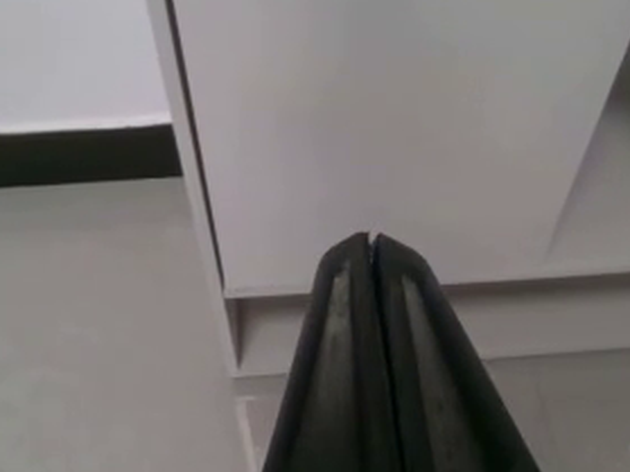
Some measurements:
Input: Seen from the camera, which is farther off, the point at (179, 457) or the point at (177, 80)?
Output: point at (179, 457)
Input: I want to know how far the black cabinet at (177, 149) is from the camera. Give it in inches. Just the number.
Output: black cabinet not visible
Input: How much distance separates the camera from the point at (540, 197) (inches)? Just the number.
Output: 16.8
